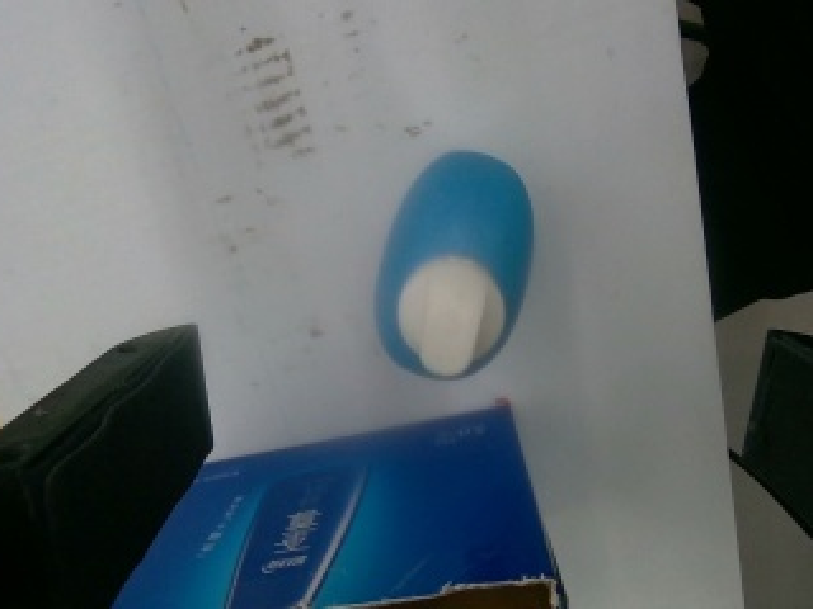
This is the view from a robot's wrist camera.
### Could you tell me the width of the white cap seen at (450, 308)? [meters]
Somewhere near 0.032 m.

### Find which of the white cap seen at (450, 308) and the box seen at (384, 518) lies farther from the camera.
The box, it's more distant.

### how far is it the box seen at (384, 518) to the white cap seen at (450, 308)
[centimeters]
I get 16.6 cm.

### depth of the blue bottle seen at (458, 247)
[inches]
It's about 6.9 in away.

